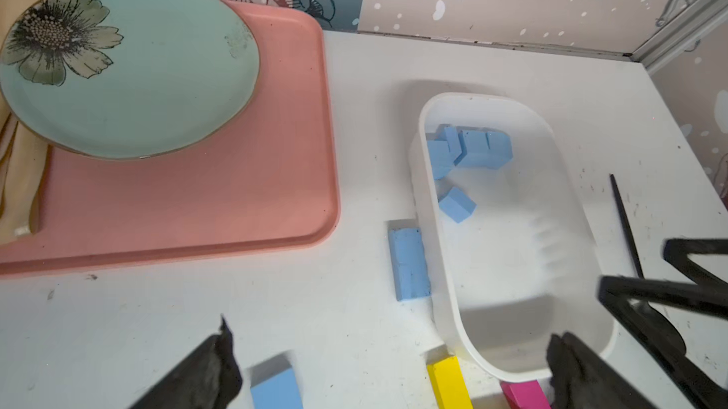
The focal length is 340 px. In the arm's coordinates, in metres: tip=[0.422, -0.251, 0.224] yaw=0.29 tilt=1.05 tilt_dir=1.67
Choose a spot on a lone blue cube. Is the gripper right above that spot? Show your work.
Lone blue cube: pixel (277, 393)
Going straight down, the gripper lands at: (304, 366)
Error right in the picture ≈ -0.019 m
Error up in the picture ≈ -0.015 m
Picture right, in the arm's axes = (cos(yaw), sin(yaw)) = (cos(0.29), sin(0.29)) = (0.958, 0.286)
Picture up, in the arm's axes = (-sin(yaw), cos(yaw)) = (-0.286, 0.958)
Move = error right × picture right + error up × picture up = -0.019 × (0.958, 0.286) + (-0.015) × (-0.286, 0.958) = (-0.014, -0.020) m
Goal = tip + move = (0.422, -0.251) + (-0.014, -0.020) = (0.408, -0.271) m
Distance to move = √((-0.014)² + (-0.020)²) = 0.024 m
Lined up (within 0.02 m)? 0.024 ≥ 0.02, so no
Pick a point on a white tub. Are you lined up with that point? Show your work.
White tub: pixel (509, 271)
Going straight down, the gripper lands at: (304, 366)
Error right in the picture ≈ 0.201 m
Error up in the picture ≈ 0.083 m
Picture right, in the arm's axes = (cos(yaw), sin(yaw)) = (cos(0.29), sin(0.29)) = (0.958, 0.286)
Picture up, in the arm's axes = (-sin(yaw), cos(yaw)) = (-0.286, 0.958)
Move = error right × picture right + error up × picture up = 0.201 × (0.958, 0.286) + 0.083 × (-0.286, 0.958) = (0.169, 0.137) m
Goal = tip + move = (0.422, -0.251) + (0.169, 0.137) = (0.591, -0.114) m
Distance to move = √(0.169² + 0.137²) = 0.218 m
Lined up (within 0.02 m)? 0.218 ≥ 0.02, so no
